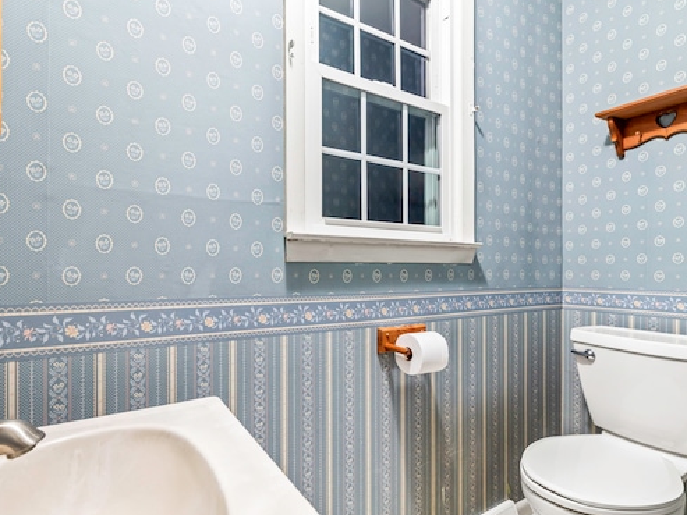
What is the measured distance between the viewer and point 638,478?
1.17 meters

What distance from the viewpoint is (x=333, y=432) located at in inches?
44.8

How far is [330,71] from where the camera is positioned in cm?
119

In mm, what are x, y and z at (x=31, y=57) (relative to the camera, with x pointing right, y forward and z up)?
(-609, 788, 389)

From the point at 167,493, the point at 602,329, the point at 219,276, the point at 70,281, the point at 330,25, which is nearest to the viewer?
the point at 167,493

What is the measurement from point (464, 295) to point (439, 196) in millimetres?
374

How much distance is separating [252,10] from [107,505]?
112 cm

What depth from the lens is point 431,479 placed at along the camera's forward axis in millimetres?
1353

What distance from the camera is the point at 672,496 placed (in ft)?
3.41

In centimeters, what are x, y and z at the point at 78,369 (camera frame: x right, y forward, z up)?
(-55, 82, -23)

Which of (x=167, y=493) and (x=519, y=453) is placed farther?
(x=519, y=453)

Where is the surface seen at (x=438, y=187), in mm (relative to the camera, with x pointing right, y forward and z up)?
(345, 1464, 254)

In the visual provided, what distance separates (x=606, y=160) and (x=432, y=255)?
957 millimetres

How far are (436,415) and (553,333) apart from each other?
0.77m

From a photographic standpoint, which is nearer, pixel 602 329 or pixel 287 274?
pixel 287 274

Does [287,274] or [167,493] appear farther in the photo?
[287,274]

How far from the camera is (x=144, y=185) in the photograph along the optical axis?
35.2 inches

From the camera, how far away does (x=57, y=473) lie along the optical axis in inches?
24.9

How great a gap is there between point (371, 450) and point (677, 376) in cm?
100

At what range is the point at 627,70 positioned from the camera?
5.36 ft

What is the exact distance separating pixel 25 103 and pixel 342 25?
885 millimetres

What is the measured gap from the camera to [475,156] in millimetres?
1500

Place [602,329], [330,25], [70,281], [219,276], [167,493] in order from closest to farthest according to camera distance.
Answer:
[167,493] → [70,281] → [219,276] → [330,25] → [602,329]
